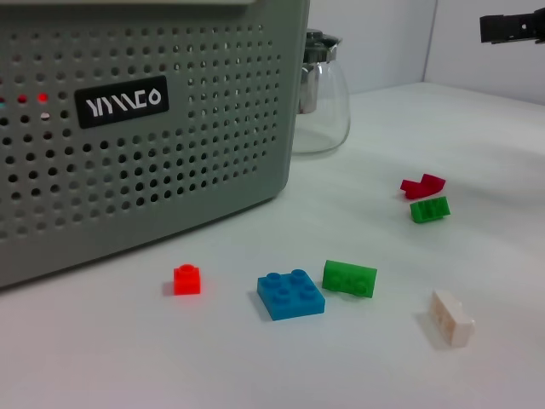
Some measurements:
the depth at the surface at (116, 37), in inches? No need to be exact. 11in
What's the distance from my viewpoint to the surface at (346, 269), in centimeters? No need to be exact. 32cm
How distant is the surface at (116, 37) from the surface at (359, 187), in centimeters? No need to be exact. 27cm
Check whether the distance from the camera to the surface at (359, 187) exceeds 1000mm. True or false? False
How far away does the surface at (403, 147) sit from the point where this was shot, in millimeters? 608mm
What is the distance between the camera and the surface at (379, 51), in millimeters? 876mm
